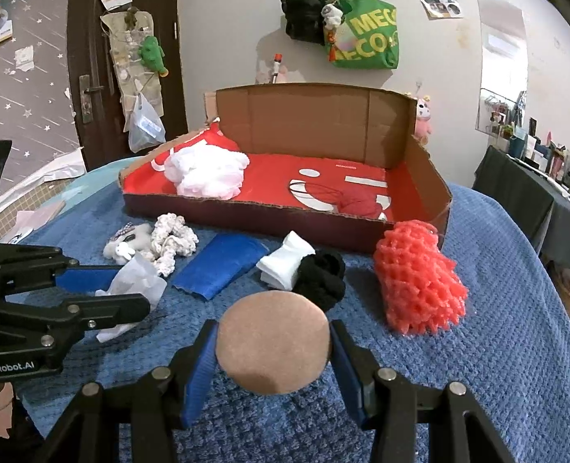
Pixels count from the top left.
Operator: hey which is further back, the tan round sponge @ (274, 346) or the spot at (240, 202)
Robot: The spot at (240, 202).
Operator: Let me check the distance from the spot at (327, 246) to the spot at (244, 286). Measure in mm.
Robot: 83 mm.
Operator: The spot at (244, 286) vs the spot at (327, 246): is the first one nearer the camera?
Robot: Yes.
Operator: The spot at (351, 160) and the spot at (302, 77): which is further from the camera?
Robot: The spot at (302, 77).
